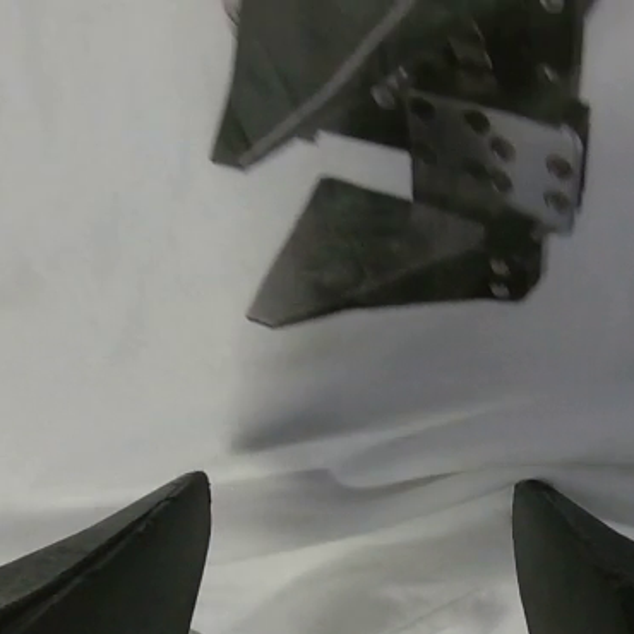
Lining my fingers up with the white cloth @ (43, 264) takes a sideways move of 6.9 centimeters to the left.
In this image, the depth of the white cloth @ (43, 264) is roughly 14.7 centimeters.
